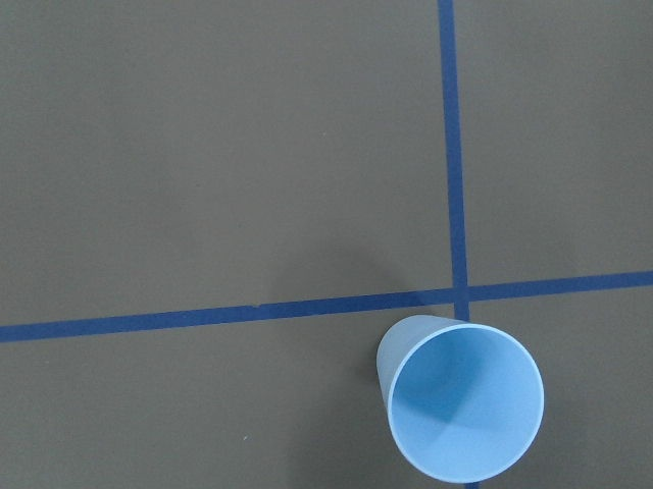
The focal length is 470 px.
Compute the depth of the point at column 447, row 468 in camera coordinates. -> 22.7 cm.
Can you tell how far the point at column 172, row 249 is from the camera? -> 29.4 cm.
From the camera's point of view, is the point at column 196, row 331 more than 48 cm away? (yes/no) -> No.
How far is the point at column 181, row 441 from me, looking through this camera? -> 29.9 cm.
Does the point at column 328, row 116 sit beyond the 60 cm mark from the camera? (yes/no) -> No.
What's the as-the-crow-flies distance from the point at column 496, row 277 to the point at column 172, row 249? -> 20.9 cm.
I want to know how far the point at column 313, row 452 is from the camera. -> 30.6 cm.
